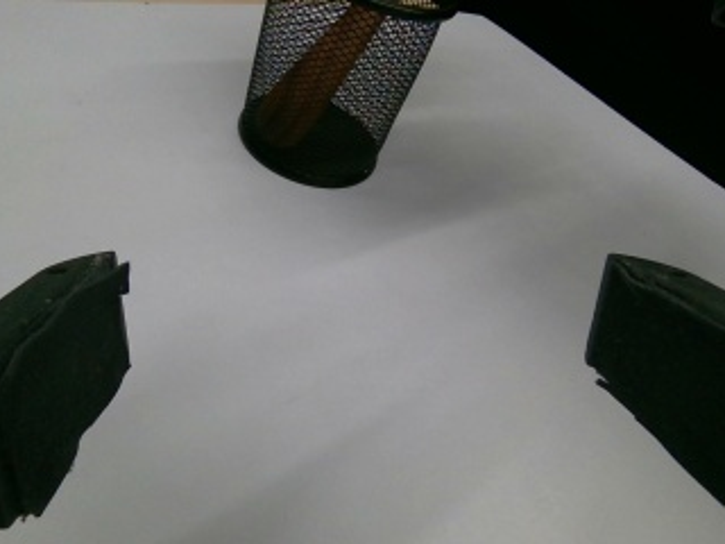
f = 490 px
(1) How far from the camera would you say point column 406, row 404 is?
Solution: 192 mm.
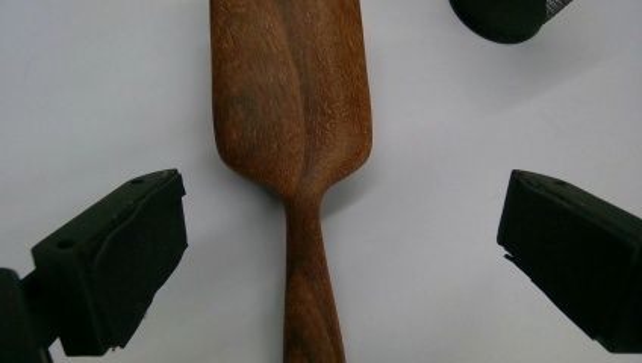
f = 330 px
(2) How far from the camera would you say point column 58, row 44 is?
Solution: 185 mm.
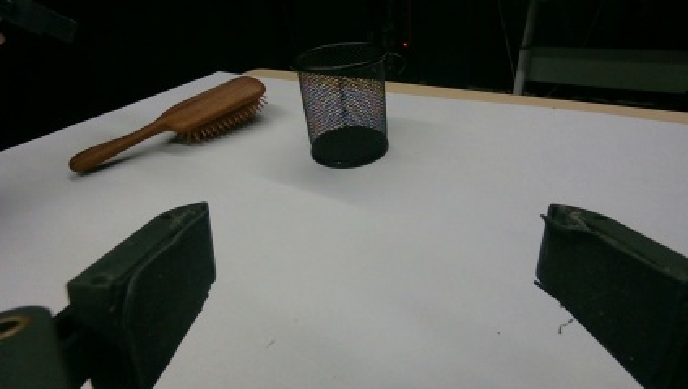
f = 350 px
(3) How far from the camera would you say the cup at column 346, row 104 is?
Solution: 308 mm.
